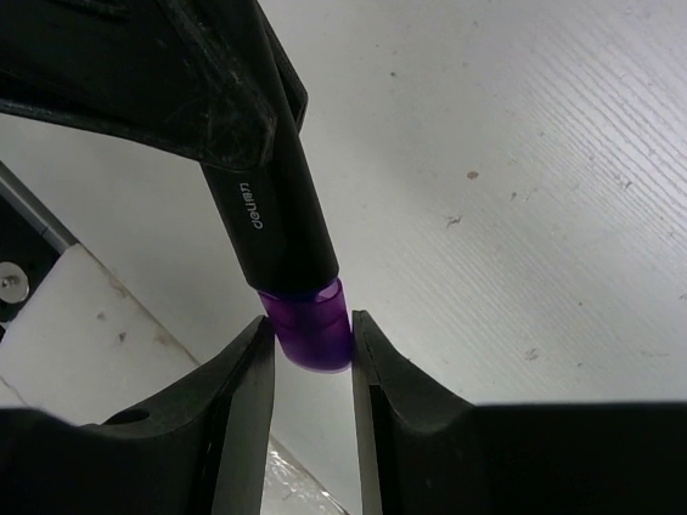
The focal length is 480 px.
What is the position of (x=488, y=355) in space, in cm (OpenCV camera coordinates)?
(8.4, 5.7, 28.2)

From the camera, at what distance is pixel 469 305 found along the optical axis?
0.916 feet

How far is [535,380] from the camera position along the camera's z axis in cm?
28.0

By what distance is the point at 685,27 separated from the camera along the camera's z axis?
237 millimetres

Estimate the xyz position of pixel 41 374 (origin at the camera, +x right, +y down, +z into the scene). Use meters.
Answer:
(-0.219, 0.085, 0.340)

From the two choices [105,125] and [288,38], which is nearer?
[105,125]

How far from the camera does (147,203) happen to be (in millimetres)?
303

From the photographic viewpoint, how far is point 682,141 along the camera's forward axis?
9.68 inches

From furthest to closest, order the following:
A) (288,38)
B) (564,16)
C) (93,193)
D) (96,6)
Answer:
1. (93,193)
2. (288,38)
3. (564,16)
4. (96,6)

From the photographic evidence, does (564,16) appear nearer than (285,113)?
No

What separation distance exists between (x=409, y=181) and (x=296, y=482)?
0.210m

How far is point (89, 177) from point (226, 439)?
0.286 m

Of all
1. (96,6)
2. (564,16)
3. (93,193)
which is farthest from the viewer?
(93,193)

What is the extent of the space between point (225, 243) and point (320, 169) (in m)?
0.076

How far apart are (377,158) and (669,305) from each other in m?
0.177

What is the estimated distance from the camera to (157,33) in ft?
0.293

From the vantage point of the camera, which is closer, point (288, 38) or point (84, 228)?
point (288, 38)

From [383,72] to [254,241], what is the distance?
0.180 m

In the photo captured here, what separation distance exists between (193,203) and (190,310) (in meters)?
0.070

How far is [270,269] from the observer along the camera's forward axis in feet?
0.414

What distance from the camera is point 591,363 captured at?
273 millimetres

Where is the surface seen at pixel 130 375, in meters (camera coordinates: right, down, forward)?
(-0.147, 0.082, 0.326)

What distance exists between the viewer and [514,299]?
274 mm
